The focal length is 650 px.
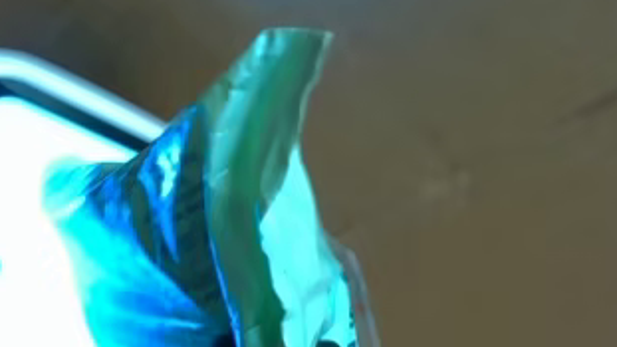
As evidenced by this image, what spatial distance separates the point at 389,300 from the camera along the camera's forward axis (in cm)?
30.1

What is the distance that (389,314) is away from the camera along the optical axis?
30.9 cm

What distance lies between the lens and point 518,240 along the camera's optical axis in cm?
25.7

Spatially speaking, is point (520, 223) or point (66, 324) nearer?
point (66, 324)

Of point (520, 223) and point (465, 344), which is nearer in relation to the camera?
point (520, 223)

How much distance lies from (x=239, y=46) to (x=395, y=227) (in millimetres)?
101

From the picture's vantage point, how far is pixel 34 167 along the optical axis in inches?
6.20

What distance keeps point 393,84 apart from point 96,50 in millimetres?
106

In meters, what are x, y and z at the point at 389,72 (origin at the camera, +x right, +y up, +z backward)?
(0.026, 0.033, -0.211)

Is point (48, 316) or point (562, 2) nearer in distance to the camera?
point (48, 316)

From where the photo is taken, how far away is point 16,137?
155mm

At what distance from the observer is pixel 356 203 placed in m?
0.259

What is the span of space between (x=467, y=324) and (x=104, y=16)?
208mm

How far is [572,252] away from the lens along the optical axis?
0.257 meters

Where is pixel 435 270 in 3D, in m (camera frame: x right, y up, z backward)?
(0.054, -0.041, -0.280)

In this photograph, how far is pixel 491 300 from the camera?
288 millimetres

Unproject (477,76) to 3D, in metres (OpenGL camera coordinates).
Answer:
(0.054, 0.031, -0.206)

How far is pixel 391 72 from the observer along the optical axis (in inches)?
8.30

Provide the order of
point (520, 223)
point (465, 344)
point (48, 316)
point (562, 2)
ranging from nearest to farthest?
point (48, 316)
point (562, 2)
point (520, 223)
point (465, 344)

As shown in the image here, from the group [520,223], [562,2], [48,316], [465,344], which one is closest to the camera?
[48,316]

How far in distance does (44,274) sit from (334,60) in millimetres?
111

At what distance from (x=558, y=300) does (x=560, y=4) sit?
5.68 inches

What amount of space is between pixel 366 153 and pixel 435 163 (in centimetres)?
2.5
